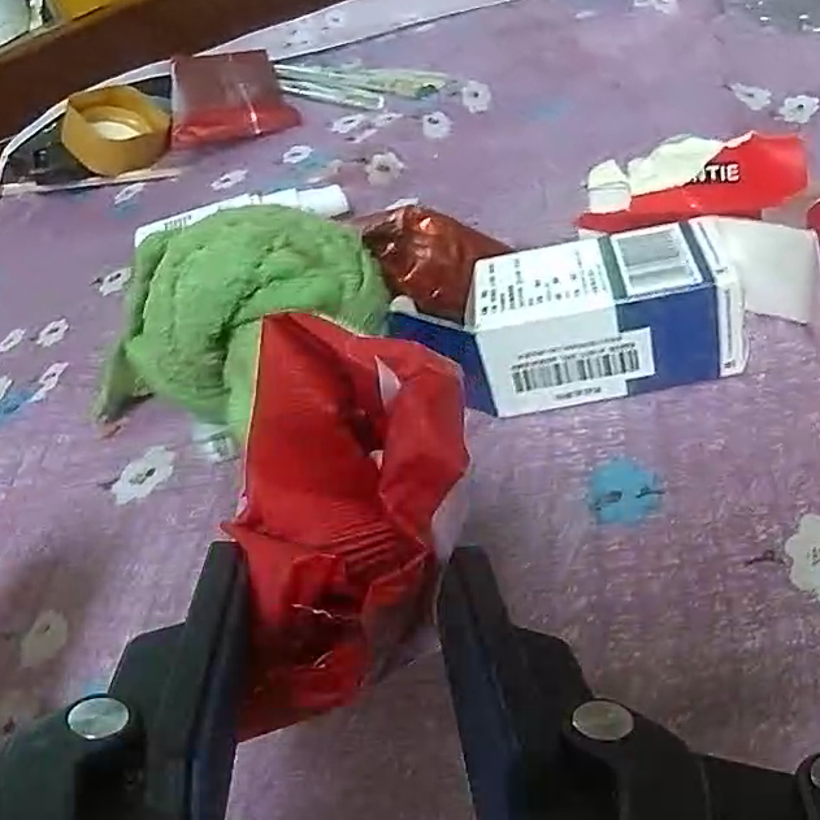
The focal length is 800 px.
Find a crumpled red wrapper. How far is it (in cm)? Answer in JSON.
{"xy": [342, 489], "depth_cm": 11.8}
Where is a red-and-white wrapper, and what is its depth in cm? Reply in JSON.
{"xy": [719, 170], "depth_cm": 21.2}
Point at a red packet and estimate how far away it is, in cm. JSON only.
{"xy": [231, 99], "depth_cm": 52.4}
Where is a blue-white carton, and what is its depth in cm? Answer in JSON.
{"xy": [602, 307], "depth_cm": 20.5}
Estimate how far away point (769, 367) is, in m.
0.210
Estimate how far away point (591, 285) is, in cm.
21.2
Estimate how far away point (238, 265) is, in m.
0.206
